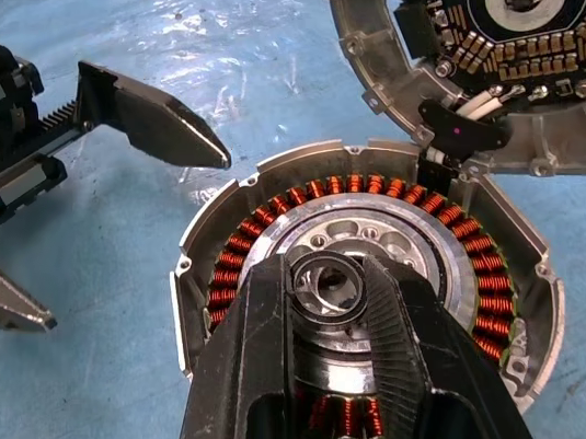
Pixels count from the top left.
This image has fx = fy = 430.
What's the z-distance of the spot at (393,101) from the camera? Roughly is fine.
121mm
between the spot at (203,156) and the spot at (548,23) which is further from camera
the spot at (203,156)
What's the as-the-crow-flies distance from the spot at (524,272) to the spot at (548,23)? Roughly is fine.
57mm
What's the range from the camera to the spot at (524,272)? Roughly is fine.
109mm
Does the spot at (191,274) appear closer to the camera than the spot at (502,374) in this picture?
no
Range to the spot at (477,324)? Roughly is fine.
100mm
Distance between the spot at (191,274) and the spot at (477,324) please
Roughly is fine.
73mm
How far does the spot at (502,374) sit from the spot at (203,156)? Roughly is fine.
122mm
